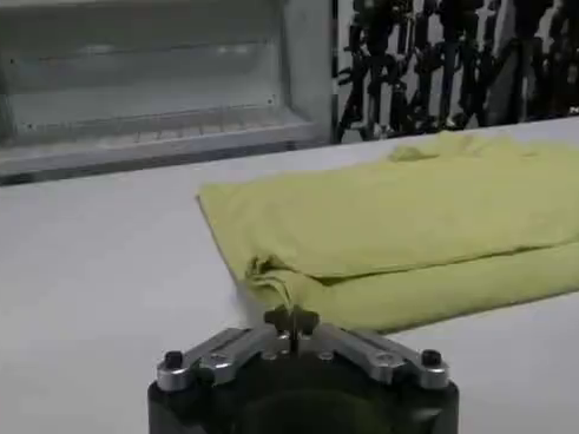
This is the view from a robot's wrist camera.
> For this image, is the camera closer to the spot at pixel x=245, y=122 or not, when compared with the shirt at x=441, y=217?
no
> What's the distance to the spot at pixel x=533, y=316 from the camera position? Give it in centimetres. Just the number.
25.3
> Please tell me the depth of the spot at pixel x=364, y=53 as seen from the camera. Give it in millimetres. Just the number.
1222
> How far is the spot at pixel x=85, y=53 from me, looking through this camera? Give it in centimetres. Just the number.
117.5
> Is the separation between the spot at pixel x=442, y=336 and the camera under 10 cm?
no
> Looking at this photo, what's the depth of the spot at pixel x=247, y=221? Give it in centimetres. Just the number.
37.9
